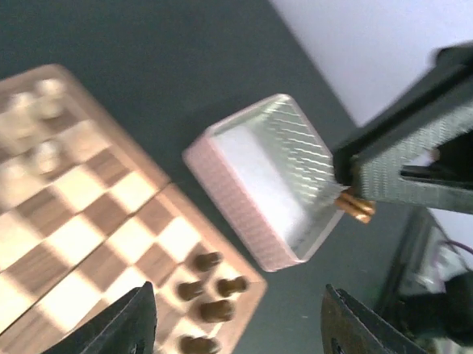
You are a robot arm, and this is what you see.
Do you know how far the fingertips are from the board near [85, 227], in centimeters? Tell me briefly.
Measured from the fingertips, the board near [85, 227] is 18.4 centimeters away.

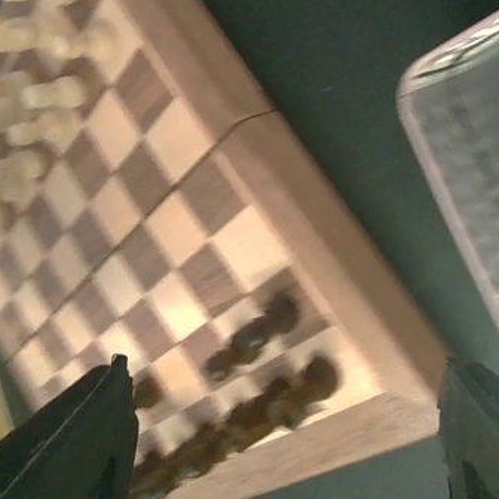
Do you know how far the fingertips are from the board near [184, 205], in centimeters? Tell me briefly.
Measured from the fingertips, the board near [184, 205] is 17.6 centimeters away.

